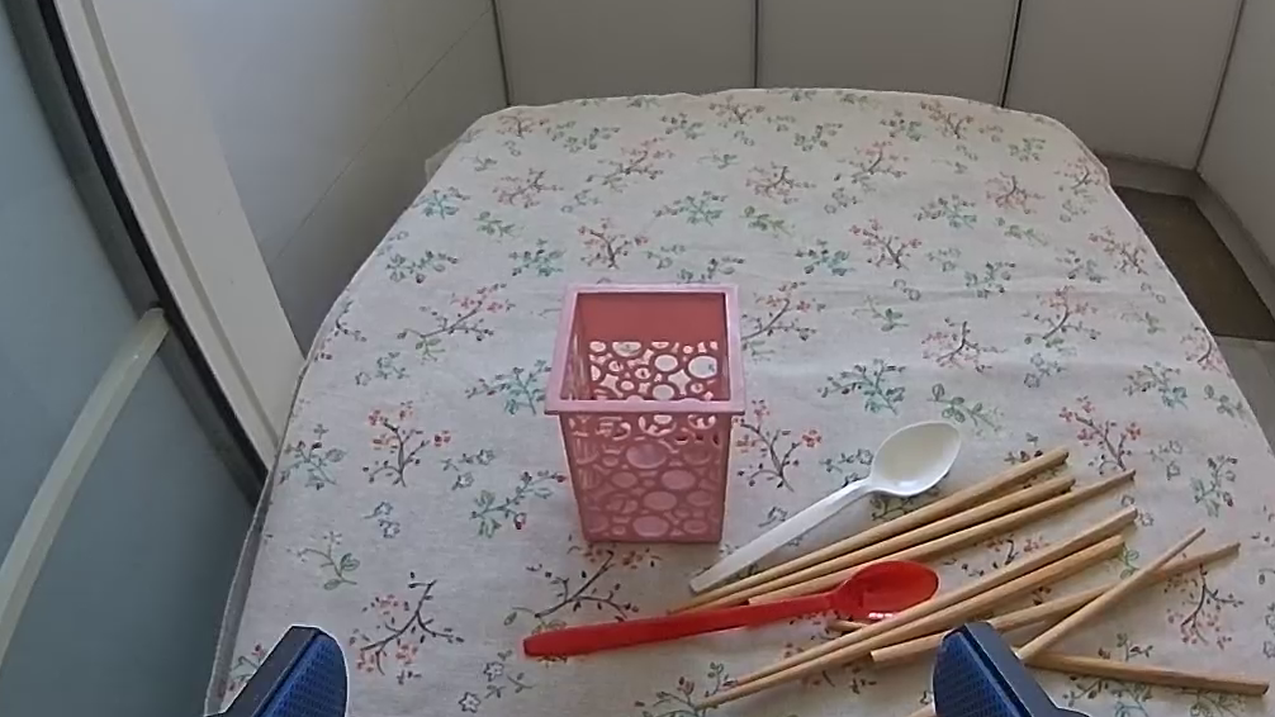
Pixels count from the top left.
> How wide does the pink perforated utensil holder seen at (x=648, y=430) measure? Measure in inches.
2.8 inches
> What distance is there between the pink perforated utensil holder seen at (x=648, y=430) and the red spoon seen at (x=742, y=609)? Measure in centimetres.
9.5 centimetres
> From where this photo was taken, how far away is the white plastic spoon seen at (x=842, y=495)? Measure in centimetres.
37.3 centimetres
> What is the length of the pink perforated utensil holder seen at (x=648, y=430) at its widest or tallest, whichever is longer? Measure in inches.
4.8 inches
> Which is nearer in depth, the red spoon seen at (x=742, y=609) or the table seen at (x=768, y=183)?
The red spoon
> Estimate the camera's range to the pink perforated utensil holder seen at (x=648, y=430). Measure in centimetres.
31.4 centimetres
